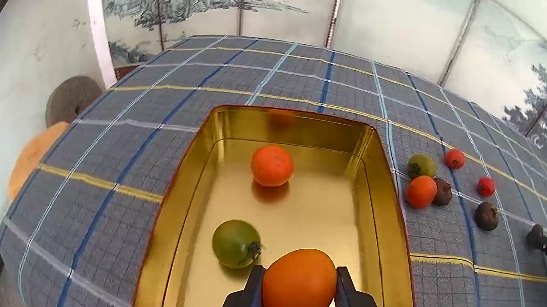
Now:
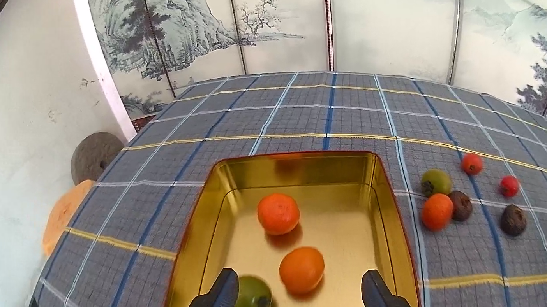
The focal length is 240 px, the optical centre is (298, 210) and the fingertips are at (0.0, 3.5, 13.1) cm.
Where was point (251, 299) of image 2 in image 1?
[241, 244]
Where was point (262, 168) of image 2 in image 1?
[260, 120]
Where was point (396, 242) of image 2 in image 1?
[383, 212]
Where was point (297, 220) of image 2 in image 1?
[290, 175]
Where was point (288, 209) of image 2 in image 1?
[285, 162]
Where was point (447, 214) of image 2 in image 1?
[431, 195]
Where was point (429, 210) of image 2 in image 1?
[414, 188]
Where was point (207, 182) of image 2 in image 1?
[203, 126]
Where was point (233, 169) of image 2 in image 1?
[231, 116]
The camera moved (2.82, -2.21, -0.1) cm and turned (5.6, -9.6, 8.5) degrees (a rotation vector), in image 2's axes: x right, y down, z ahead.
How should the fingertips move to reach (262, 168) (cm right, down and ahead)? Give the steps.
Same point in image 1: (260, 120)
Lens distortion: too large to triangulate
Estimated depth ≈ 25.3 cm
Right of the camera = (x - centre x) · depth / focal length = (262 - 298) · 25.3 / 240 = -3.8 cm
Down from the camera = (y - centre y) · depth / focal length = (168 - 210) · 25.3 / 240 = -4.4 cm
Offset = (right, down, depth) - fingertips = (-3.8, -4.4, 25.3) - (0.0, 3.5, 13.1) = (-3.8, -7.9, 12.2) cm
If I closed now, would that point be between the fingertips? no
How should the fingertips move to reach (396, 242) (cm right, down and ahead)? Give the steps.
Same point in image 1: (383, 212)
Lens distortion: small
With the camera's turn undone = (383, 212) rotated by (-5.6, 9.6, -8.5) degrees = (433, 220)
Parallax in x = 433 - 396 = 37 px
Pixels from centre = 433 - 298 = 135 px
Depth = (focal length · move right - pixels from centre · move ahead) / parallax = (240 · 2.82 - 135 · (-0.1)) / 37 = (676.8 - (-13.5)) / 37 = 690.3 / 37 = 18.7 cm
Right of the camera ≈ 8.1 cm
Down from the camera ≈ 2.7 cm
Offset = (right, down, depth) - fingertips = (8.1, 2.7, 18.7) - (0.0, 3.5, 13.1) = (8.1, -0.8, 5.6) cm
If I closed now, would that point be between the fingertips? no
